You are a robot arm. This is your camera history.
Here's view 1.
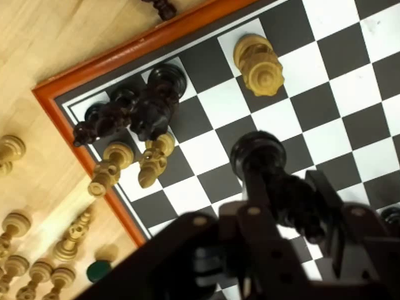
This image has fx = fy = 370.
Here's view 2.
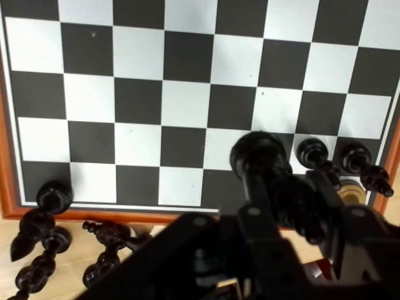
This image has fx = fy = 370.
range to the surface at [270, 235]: 4.3 inches.
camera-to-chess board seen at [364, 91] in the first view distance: 13.3 inches.
